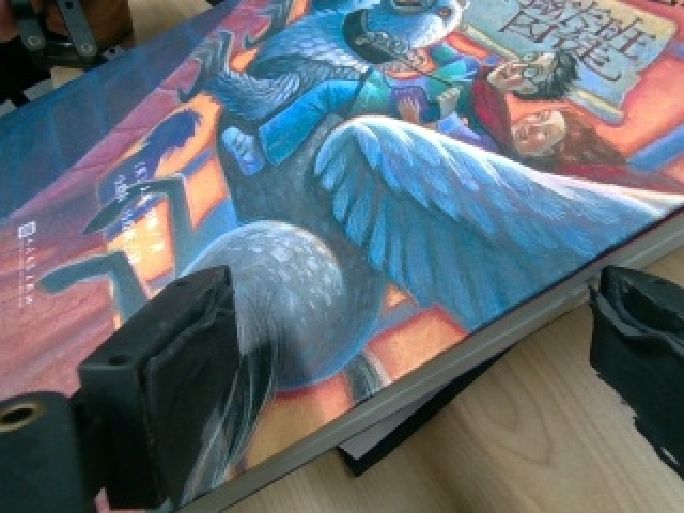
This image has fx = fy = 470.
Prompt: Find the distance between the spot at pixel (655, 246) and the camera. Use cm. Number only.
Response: 8

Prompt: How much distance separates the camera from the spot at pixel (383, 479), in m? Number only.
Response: 0.15

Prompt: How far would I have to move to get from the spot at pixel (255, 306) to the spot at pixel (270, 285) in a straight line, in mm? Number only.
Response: 6

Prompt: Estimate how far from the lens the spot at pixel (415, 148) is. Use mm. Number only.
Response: 121

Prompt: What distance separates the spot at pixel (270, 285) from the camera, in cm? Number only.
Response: 11

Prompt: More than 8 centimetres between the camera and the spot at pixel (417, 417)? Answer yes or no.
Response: yes

